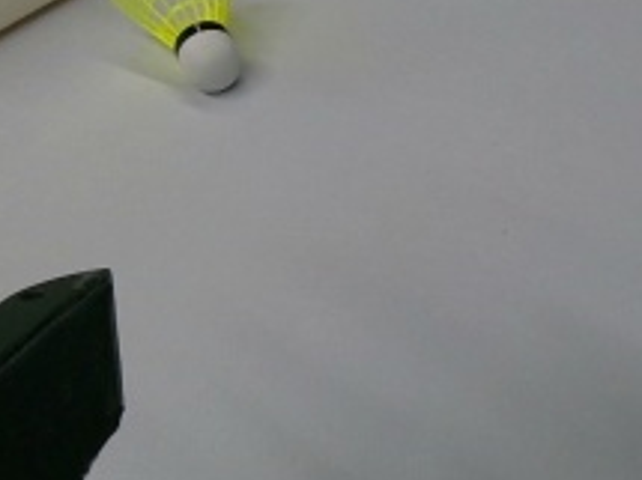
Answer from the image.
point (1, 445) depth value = 0.059 meters
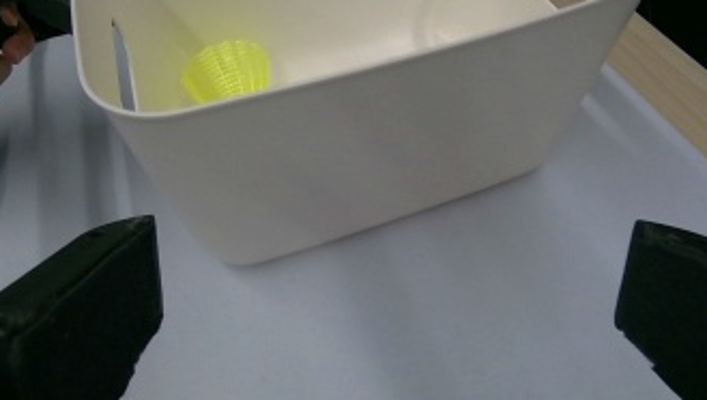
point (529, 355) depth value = 0.260 meters
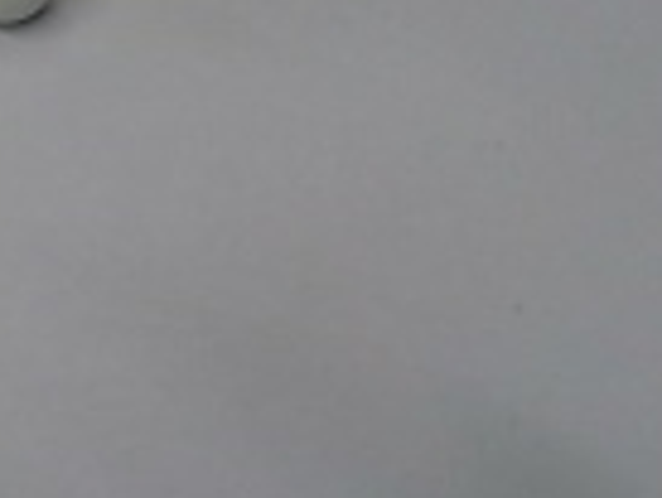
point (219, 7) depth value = 0.273 meters
